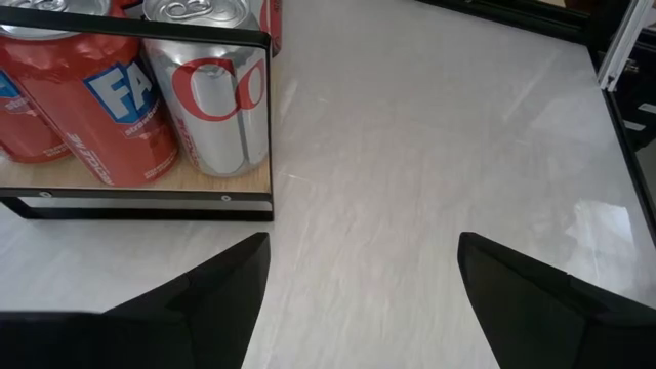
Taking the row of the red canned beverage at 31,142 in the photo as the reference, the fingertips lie below it.
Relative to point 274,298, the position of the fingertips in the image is higher.
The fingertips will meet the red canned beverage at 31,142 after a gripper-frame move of 213 mm left, 8 mm up and 121 mm forward.
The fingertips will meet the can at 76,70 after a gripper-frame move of 132 mm left, 55 mm up and 69 mm forward.
